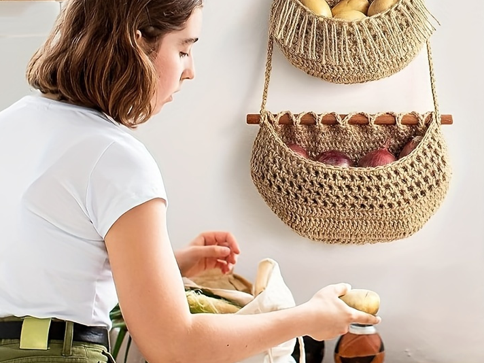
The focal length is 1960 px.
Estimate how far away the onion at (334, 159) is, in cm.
350.9
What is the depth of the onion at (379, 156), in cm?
350.2
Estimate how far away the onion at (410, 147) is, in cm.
352.3
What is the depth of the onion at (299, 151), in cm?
351.7
